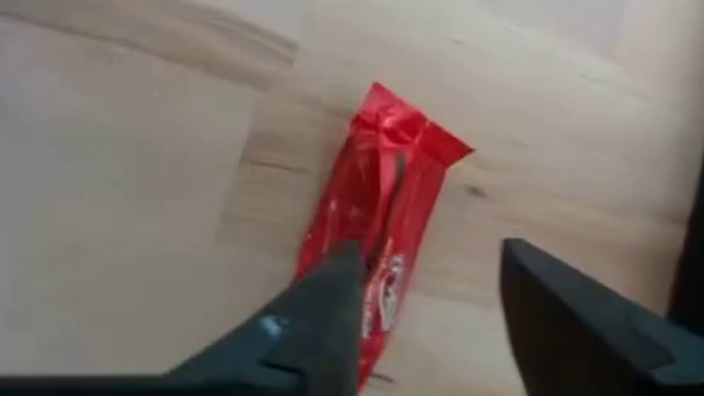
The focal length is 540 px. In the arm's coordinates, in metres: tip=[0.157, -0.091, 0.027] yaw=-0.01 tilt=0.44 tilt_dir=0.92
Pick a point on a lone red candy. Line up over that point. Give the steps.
Lone red candy: pixel (372, 220)
Where the gripper would land: (400, 246)
Error right in the picture: about -0.008 m
Error up in the picture: about 0.008 m
Picture right, in the arm's axes = (cos(yaw), sin(yaw)) = (cos(-0.01), sin(-0.01)) = (1.000, -0.010)
Picture up, in the arm's axes = (-sin(yaw), cos(yaw)) = (0.010, 1.000)
Move = error right * picture right + error up * picture up = -0.008 * (1.000, -0.010) + 0.008 * (0.010, 1.000) = (-0.008, 0.008) m
Target = tip + move = (0.157, -0.091) + (-0.008, 0.008) = (0.149, -0.083) m
Length of the move = sqrt((-0.008)^2 + 0.008^2) = 0.011 m
Already lined up (within 0.02 m)? 0.011 < 0.02, so yes
